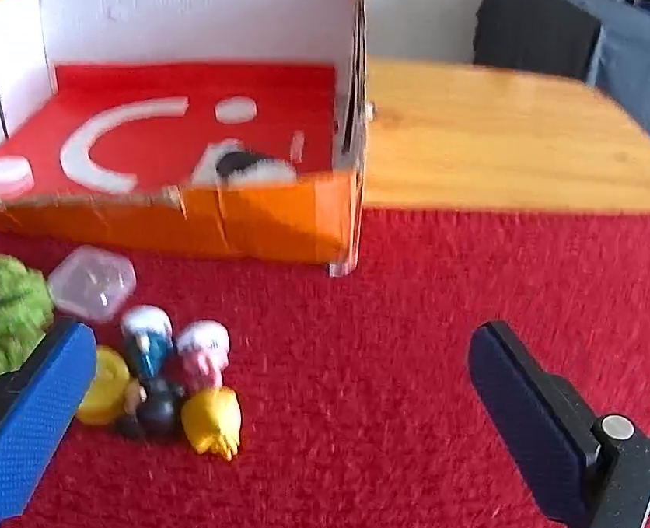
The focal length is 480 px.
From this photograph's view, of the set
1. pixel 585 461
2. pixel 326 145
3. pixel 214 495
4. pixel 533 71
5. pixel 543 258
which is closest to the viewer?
pixel 585 461

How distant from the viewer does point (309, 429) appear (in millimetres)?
148

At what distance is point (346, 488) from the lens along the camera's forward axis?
0.439 feet

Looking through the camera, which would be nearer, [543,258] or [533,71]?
[543,258]

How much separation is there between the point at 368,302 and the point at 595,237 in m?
0.137

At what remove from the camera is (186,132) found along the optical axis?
282 millimetres

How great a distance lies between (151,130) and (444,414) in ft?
0.785

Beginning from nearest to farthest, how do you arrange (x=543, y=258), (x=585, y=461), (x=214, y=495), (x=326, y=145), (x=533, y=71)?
(x=585, y=461) < (x=214, y=495) < (x=543, y=258) < (x=326, y=145) < (x=533, y=71)

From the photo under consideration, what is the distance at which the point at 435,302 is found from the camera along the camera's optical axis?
193mm

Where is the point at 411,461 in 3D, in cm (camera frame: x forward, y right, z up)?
(14.1, 2.8, -6.3)

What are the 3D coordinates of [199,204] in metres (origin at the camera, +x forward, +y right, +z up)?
(0.166, -0.045, 0.021)

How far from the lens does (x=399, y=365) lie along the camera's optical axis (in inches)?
6.65

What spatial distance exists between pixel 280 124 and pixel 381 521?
0.237 m

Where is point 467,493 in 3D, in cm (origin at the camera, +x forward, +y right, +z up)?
(13.3, 4.5, -7.2)

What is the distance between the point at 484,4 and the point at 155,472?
1.252 metres

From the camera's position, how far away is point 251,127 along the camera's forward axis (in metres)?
0.287

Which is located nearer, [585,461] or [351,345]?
[585,461]

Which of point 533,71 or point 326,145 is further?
point 533,71

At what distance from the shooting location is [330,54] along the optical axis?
1.000 feet

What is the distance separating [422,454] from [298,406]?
4.3 cm

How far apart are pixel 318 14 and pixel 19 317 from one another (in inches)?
10.11

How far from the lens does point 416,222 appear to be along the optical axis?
0.759 feet

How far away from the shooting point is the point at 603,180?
0.919ft
